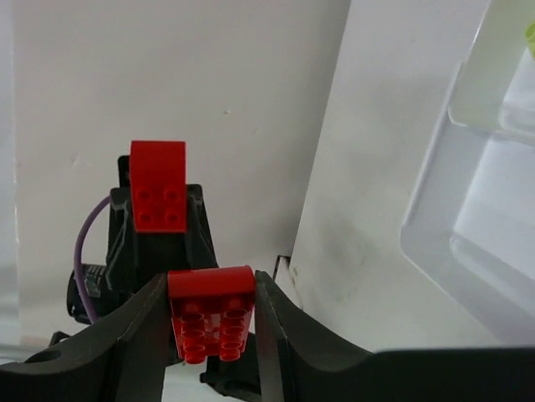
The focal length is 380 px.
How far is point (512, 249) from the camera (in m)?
0.234
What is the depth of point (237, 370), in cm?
49.4
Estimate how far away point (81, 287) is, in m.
0.370
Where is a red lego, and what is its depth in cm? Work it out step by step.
Position in the image: (155, 160)
Opposite edges: (158, 141), (158, 231)
Span in pixels = 231 - 141 = 90 px
Physical span: about 5.4 cm
Distance = focal length * physical span / span in pixels = 380 * 5.4 / 90 = 22.8 cm
